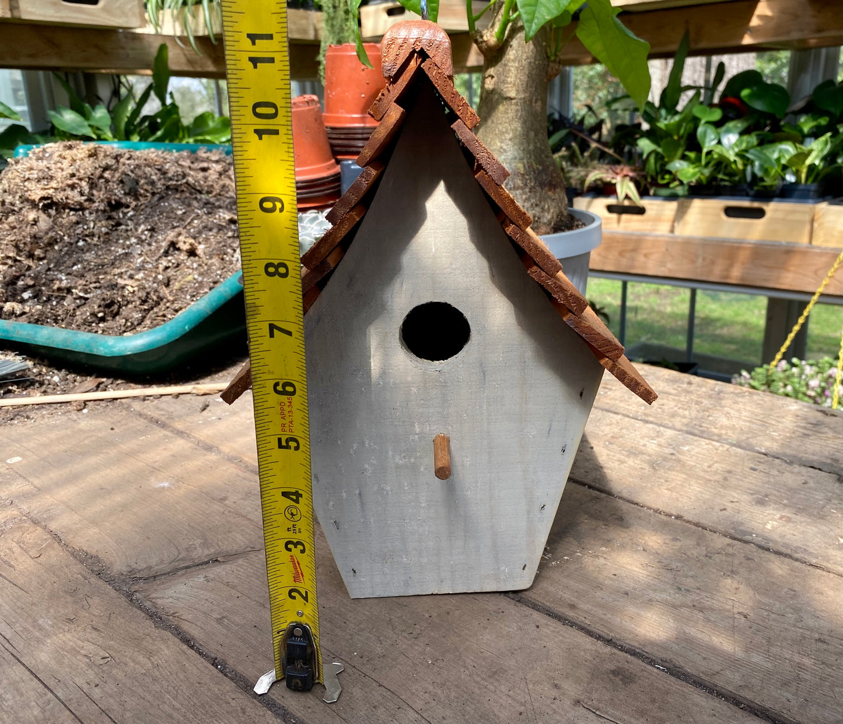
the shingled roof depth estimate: 0.54 m
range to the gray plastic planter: 0.78 m
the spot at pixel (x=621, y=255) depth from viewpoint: 1.11 m
